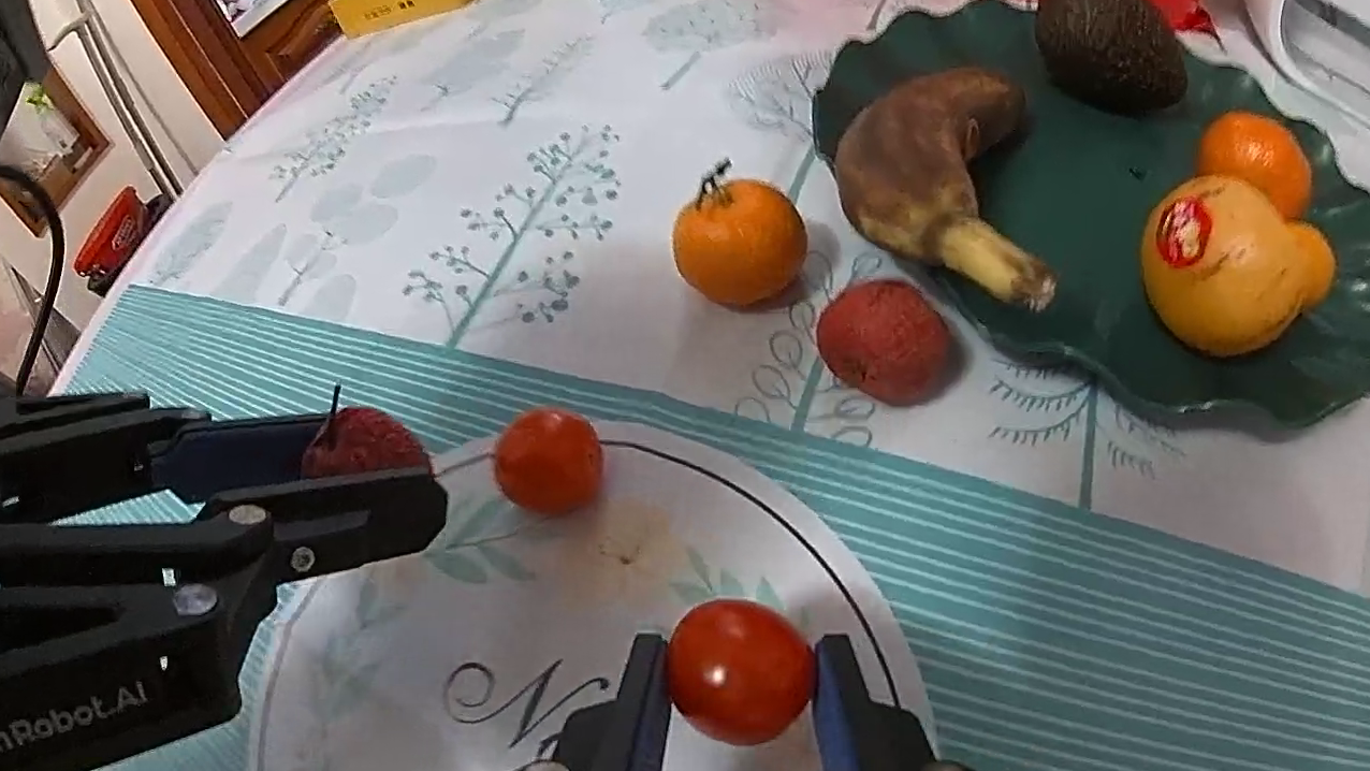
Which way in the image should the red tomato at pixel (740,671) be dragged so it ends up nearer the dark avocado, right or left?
right
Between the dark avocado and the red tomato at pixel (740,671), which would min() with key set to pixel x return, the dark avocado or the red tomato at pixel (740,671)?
the red tomato
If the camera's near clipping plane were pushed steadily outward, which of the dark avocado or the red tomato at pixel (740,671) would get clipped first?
the red tomato
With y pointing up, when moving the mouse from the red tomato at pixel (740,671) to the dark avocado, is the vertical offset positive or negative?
positive
